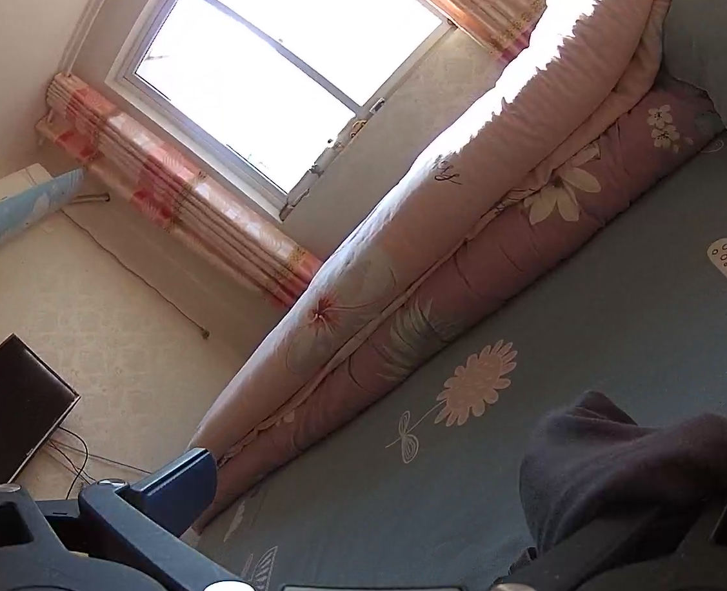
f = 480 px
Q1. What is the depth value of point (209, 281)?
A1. About 2.69 m from the camera.

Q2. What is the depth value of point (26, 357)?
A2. About 1.67 m from the camera.

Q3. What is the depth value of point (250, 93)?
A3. About 2.37 m from the camera.

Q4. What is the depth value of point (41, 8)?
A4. About 1.68 m from the camera.

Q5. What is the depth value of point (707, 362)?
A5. About 0.32 m from the camera.

